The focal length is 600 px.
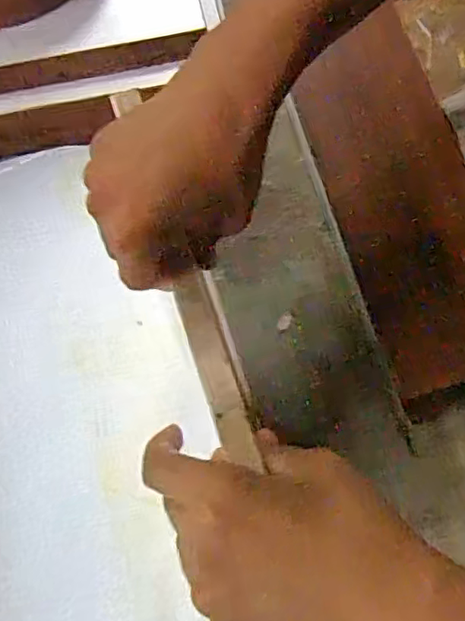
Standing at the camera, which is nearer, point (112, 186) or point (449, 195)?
point (112, 186)

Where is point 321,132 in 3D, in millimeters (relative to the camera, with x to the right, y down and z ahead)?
(73, -148, 476)

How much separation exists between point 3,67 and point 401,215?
330 millimetres

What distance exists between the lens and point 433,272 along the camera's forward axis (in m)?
0.456

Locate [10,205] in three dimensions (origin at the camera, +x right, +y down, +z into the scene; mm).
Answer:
(-165, -81, 456)

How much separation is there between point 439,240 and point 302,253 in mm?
109

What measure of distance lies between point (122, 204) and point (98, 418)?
0.671 ft

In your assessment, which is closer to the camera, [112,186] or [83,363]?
[112,186]

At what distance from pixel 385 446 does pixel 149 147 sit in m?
0.284

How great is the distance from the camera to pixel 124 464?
0.452 meters

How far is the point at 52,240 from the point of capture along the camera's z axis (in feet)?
1.514

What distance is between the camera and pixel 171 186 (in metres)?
0.308

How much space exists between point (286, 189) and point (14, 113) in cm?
22.3

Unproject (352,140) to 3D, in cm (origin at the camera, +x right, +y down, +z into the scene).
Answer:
(10.0, -14.2, 47.8)

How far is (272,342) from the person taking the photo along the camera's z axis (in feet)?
1.512

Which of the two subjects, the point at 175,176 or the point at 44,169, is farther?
the point at 44,169

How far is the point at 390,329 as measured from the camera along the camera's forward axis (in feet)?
1.503

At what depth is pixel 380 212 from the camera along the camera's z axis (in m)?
0.469

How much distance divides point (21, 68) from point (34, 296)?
17.5 cm

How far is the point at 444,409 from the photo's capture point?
0.447m

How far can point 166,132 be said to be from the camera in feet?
0.960
